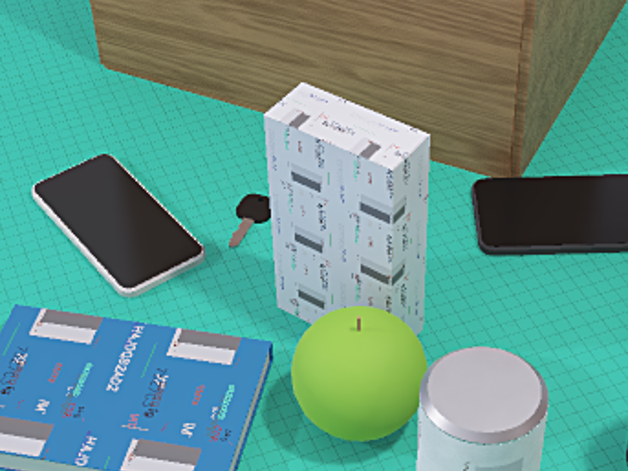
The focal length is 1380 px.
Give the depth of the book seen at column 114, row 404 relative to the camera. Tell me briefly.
845 millimeters, roughly.
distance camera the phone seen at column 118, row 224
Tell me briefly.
That's 982 millimeters.
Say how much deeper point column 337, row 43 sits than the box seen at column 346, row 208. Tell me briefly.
Close to 185 millimeters.
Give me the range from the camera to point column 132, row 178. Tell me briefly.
Point column 132, row 178 sits about 1019 millimeters away.
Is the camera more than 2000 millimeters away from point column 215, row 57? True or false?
false
